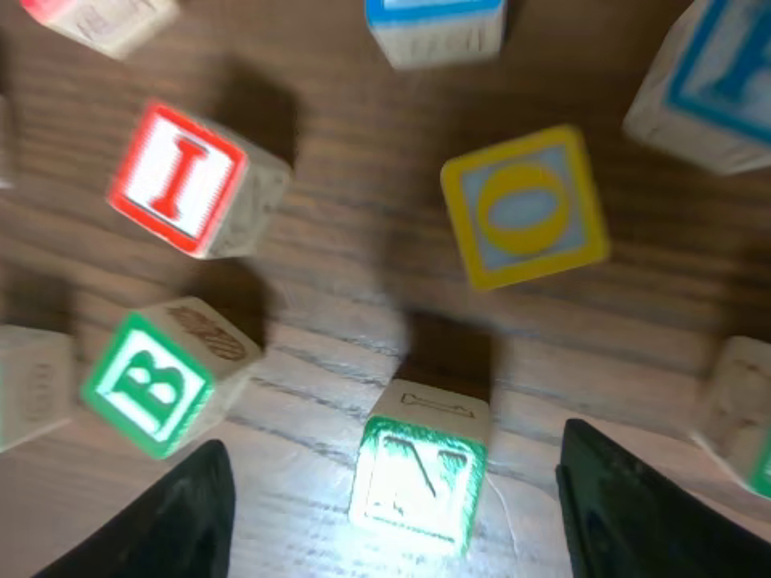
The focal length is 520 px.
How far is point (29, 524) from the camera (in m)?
0.186
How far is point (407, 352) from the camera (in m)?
0.152
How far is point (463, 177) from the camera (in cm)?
11.5
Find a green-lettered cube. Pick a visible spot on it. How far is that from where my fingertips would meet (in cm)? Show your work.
Where the fingertips would meet: at (379, 478), depth ~ 9.5 cm
Green-lettered cube: at (423, 458), depth ~ 12.2 cm
Ahead = object depth - fingertip depth = 12.2 - 9.5 = 2.7 cm
Right of the fingertips ~ 1.0 cm
Down from the fingertips ~ 0.5 cm
Total distance = sqrt(ahead**2 + right**2 + down**2) = sqrt(2.7**2 + 1.0**2 + 0.5**2) = 2.9 cm
